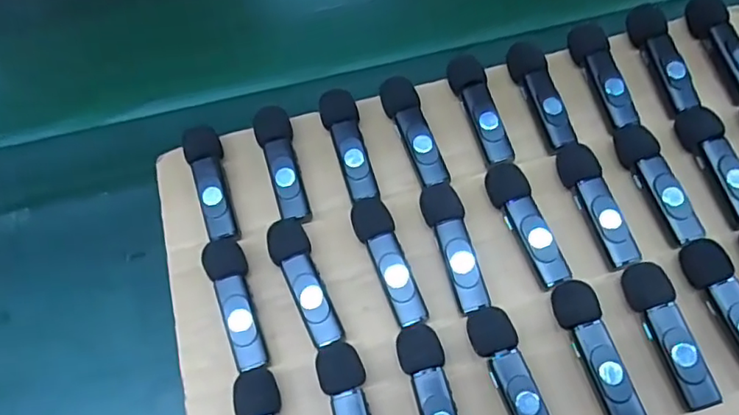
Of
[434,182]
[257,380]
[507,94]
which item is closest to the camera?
[257,380]

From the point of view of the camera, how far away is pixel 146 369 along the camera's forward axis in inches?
12.49

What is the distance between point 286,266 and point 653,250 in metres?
0.178

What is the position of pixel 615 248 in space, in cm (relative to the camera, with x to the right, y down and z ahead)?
(11.6, 1.9, 27.4)

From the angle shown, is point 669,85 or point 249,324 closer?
point 249,324

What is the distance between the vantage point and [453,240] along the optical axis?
27.5cm

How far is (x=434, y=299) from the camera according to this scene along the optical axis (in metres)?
0.280

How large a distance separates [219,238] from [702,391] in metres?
0.229

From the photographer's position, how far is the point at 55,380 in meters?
0.318

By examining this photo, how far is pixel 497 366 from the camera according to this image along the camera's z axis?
0.253 meters

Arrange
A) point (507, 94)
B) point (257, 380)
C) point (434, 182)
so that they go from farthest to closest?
point (507, 94)
point (434, 182)
point (257, 380)

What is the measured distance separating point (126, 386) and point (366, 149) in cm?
18.3

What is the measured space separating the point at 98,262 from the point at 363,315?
6.75 inches

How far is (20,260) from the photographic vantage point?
0.342m

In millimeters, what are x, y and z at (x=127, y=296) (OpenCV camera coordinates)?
(-140, 52, 334)

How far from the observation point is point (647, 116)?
316 millimetres

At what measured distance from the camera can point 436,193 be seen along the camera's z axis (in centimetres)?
28.7

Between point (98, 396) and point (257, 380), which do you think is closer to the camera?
point (257, 380)

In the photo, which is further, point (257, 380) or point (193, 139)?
point (193, 139)

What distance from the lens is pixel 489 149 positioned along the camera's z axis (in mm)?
298

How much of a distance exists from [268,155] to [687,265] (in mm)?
210

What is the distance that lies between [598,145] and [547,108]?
3.5cm

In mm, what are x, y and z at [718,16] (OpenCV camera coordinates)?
(190, -104, 316)
